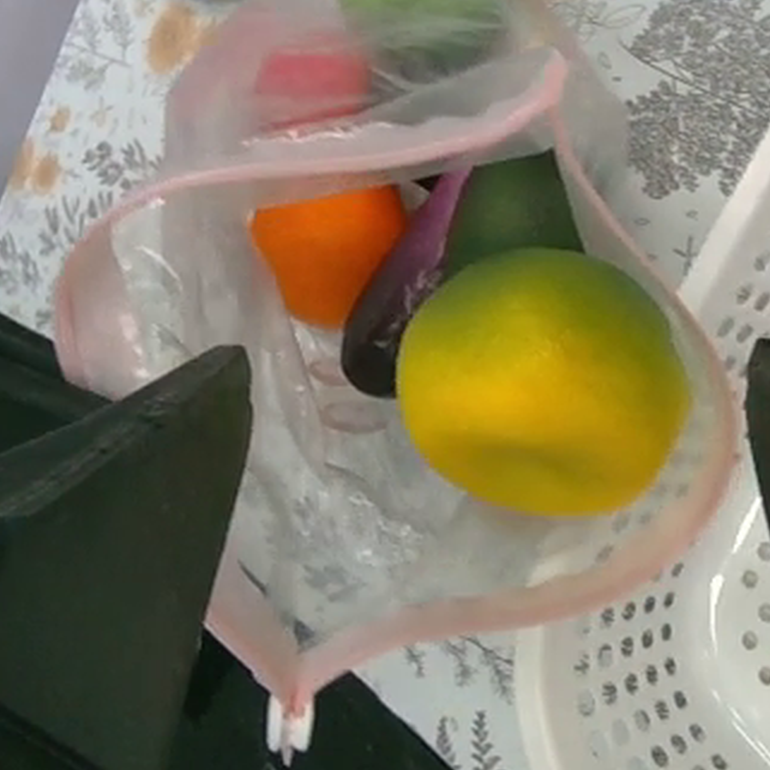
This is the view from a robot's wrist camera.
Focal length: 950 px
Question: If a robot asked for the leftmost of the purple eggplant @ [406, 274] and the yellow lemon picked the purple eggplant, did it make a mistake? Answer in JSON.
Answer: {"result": "no"}

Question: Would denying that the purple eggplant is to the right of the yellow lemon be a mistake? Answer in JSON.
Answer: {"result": "no"}

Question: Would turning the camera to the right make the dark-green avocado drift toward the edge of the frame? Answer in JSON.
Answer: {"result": "no"}

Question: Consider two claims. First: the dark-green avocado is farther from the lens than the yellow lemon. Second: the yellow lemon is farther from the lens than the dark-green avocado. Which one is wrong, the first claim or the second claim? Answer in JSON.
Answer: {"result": "the second claim"}

